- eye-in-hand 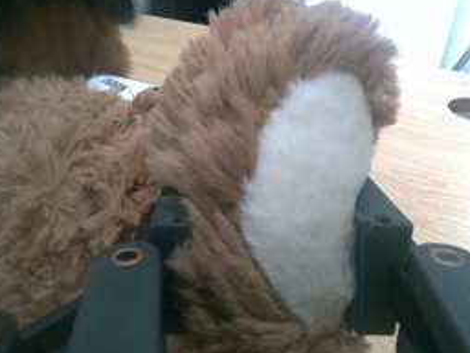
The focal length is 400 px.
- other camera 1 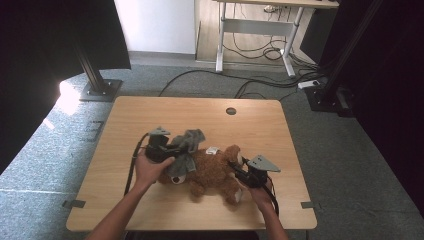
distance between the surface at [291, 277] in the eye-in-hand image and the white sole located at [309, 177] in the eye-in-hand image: 1.9 cm.
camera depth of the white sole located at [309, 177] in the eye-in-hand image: 7.7 cm.
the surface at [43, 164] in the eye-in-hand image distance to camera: 9.4 cm.
